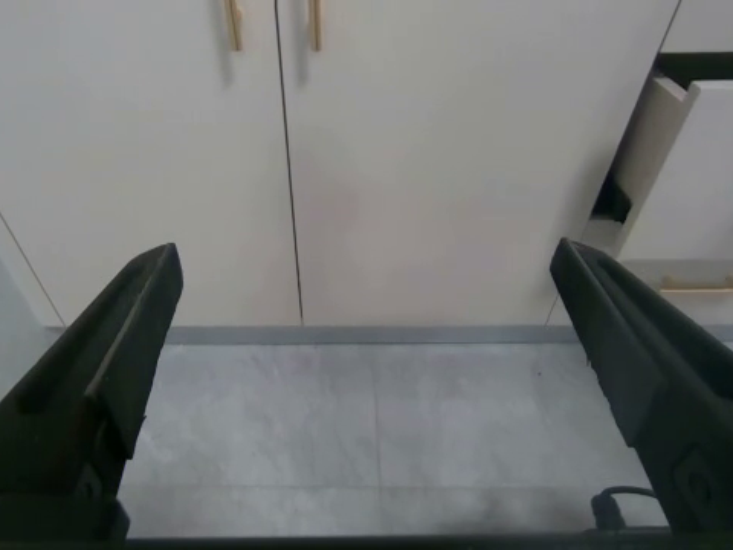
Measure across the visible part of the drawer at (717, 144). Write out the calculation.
Actual size: about 25.4 cm
Endpoints: (717, 55), (717, 258)
Size in the image = 258 - 55 = 203 px
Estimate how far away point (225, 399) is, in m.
0.858
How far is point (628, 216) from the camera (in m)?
0.628
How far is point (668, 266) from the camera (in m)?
0.715
